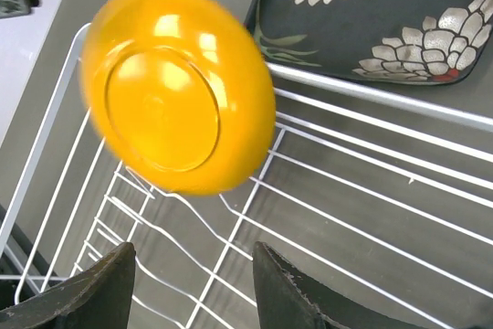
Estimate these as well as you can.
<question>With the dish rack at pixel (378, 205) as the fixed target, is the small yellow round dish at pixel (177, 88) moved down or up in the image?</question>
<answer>Down</answer>
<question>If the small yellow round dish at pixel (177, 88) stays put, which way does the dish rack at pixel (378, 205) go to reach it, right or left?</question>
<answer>Left</answer>
